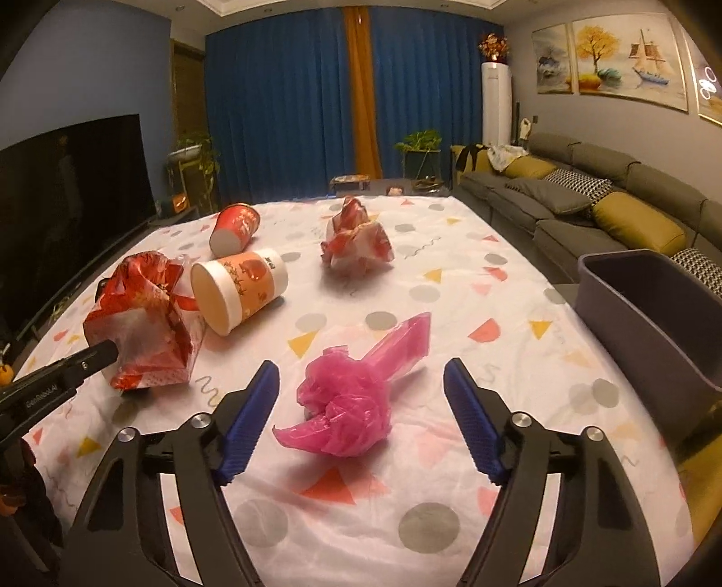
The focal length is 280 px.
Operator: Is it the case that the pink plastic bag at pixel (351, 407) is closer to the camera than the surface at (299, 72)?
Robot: Yep.
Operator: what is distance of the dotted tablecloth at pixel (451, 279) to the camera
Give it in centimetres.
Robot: I'd say 29.7 cm.
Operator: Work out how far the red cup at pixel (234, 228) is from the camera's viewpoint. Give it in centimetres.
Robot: 35.7 cm.
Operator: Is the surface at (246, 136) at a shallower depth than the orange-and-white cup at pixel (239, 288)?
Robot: Nope.
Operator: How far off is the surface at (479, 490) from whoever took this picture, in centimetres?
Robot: 11.6 cm from the camera.
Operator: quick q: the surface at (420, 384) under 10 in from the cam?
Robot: Yep.
